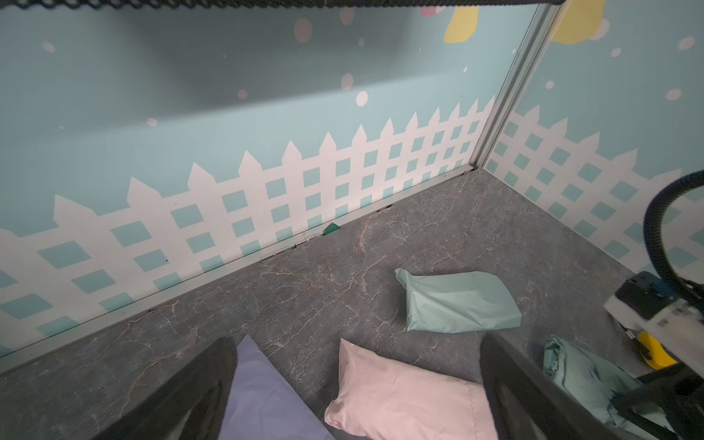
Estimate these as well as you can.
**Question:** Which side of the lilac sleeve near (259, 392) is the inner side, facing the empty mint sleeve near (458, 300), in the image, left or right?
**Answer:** Right

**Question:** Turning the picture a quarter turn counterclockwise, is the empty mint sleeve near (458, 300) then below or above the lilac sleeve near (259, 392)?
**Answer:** Above

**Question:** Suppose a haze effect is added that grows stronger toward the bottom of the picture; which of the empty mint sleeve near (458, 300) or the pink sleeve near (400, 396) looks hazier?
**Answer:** The pink sleeve

